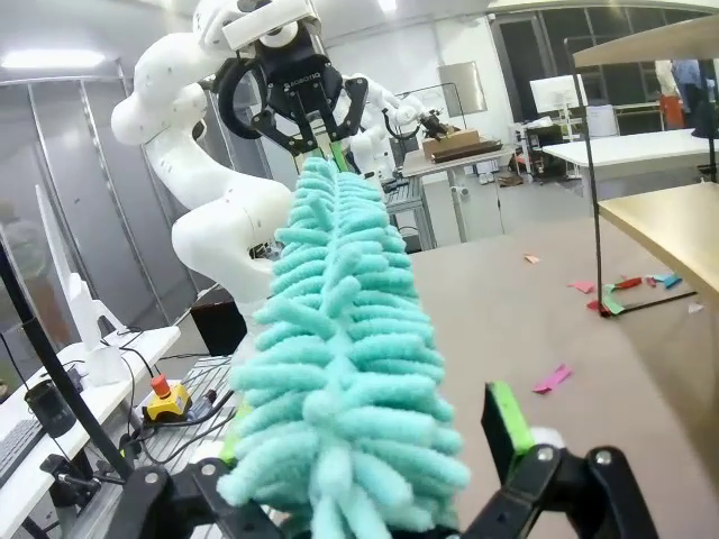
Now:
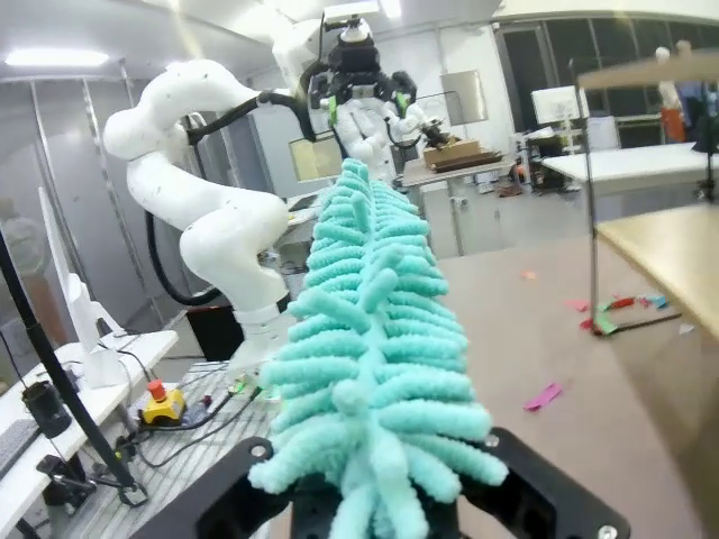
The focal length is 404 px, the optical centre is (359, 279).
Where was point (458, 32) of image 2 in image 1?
[454, 23]
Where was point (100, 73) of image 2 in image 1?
[97, 73]
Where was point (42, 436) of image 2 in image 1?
[46, 435]
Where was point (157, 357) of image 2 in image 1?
[160, 353]
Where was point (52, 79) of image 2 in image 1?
[48, 81]
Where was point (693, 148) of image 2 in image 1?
[693, 134]
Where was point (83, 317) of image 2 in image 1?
[84, 315]
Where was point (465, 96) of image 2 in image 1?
[463, 87]
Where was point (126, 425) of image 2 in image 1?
[131, 422]
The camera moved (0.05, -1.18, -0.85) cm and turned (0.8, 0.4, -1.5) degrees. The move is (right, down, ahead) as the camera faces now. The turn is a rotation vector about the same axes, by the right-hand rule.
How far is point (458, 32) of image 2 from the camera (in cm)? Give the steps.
Match in image 1: (454, 23)
Lens distortion: too large to triangulate
Depth ≈ 502.6 cm
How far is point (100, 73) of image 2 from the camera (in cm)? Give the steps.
Match in image 1: (97, 73)
Lens distortion: too large to triangulate
Depth ≈ 296.5 cm
